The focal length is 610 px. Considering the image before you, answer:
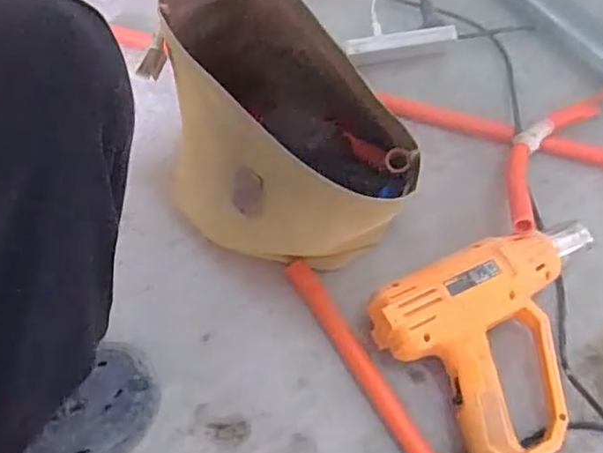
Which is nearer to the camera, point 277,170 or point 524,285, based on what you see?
point 277,170

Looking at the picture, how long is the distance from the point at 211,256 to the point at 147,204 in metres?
0.104

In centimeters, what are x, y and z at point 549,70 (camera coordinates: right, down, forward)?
(33.4, -21.2, 84.7)

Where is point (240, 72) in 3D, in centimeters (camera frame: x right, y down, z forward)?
(-6.9, -17.4, 68.2)

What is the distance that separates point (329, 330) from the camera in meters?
0.630

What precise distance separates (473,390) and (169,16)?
423 mm

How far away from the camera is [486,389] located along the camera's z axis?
1.840 feet

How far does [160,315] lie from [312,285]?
6.29 inches

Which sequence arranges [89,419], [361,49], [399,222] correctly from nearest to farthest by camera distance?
[89,419] → [399,222] → [361,49]

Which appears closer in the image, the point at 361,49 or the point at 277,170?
the point at 277,170

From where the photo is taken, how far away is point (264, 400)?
0.592 metres

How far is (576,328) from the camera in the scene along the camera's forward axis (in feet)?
2.115

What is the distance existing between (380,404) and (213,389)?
15.8cm

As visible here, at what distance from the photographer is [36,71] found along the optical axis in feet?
0.941

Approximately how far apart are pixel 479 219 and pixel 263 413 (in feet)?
1.079

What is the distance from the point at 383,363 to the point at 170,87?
0.469 m

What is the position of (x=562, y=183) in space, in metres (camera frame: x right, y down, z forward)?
(0.304, -0.051, 0.743)

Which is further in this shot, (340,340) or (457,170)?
(457,170)

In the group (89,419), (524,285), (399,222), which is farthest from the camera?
(399,222)

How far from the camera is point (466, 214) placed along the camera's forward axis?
0.720 metres

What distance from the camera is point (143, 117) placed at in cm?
80.0

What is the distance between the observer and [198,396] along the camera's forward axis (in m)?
0.593

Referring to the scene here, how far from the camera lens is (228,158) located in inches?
20.17
